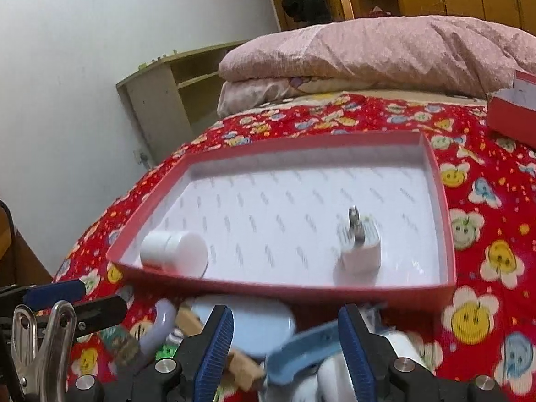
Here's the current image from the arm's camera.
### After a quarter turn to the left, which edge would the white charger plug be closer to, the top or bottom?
top

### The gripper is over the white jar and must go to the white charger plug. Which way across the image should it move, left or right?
right

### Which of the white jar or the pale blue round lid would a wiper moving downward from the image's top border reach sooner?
the white jar

